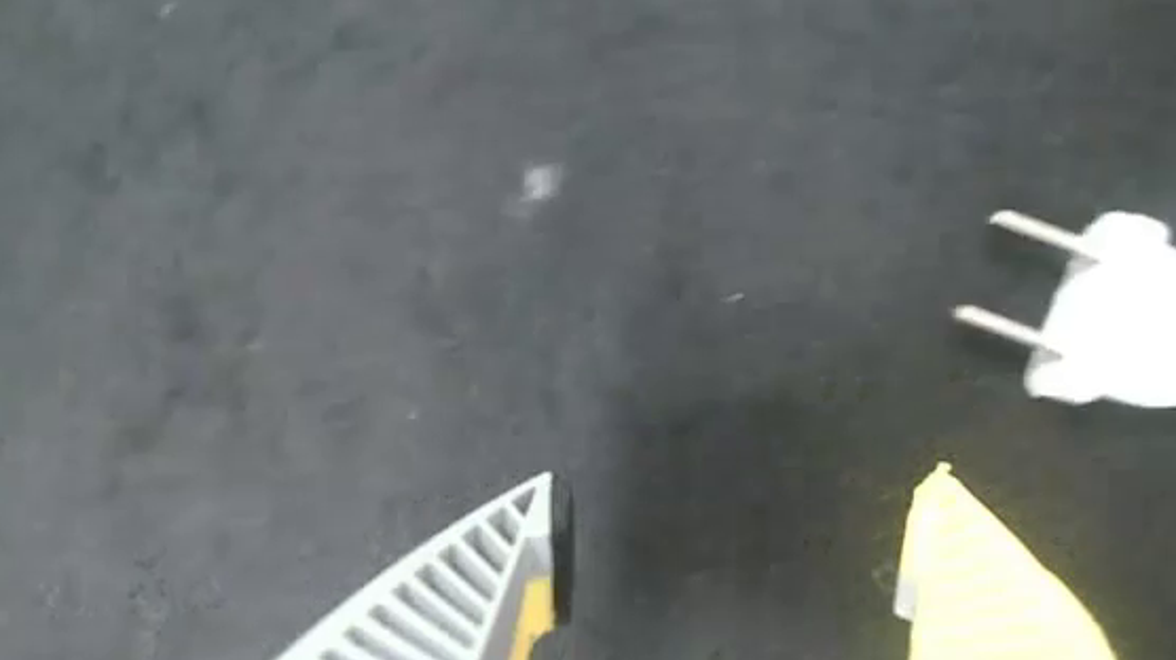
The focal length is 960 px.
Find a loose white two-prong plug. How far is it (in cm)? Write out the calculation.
Position in the image: (1136, 318)
Endpoints: (1127, 405), (1153, 218)
Size in pixels = sqrt((1153 - 1127)^2 + (405 - 218)^2) = 189 px
True size ≈ 2.3 cm
Distance = focal length * true size / size in pixels = 960 * 2.3 / 189 = 11.7 cm
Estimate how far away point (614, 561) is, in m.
0.139
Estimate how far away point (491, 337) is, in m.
0.137
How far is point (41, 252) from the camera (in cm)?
14.1
